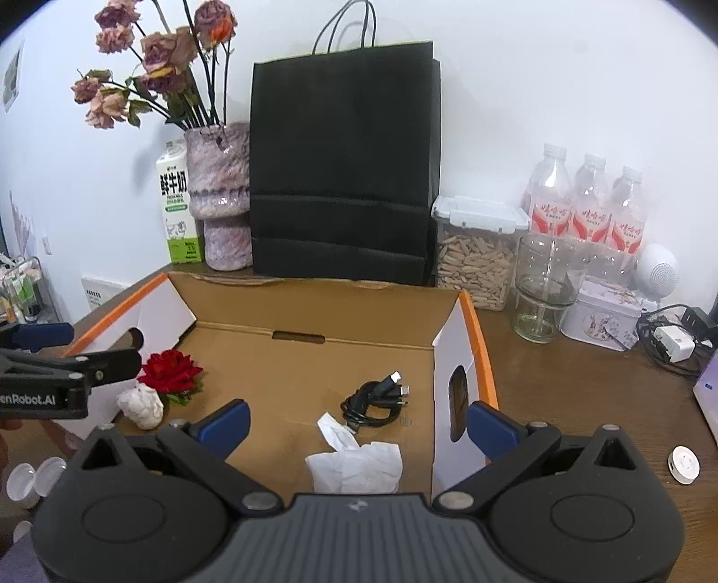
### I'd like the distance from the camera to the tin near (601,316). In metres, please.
Somewhere near 0.326 metres.

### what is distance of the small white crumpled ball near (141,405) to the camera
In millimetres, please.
I'd estimate 226 millimetres.

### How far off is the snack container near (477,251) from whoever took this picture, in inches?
14.7 inches or so.

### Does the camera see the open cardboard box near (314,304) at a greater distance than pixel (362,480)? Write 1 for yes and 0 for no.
1

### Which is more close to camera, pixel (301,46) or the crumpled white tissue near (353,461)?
The closer one is the crumpled white tissue near (353,461).

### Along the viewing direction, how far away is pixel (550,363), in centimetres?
31.8 centimetres.

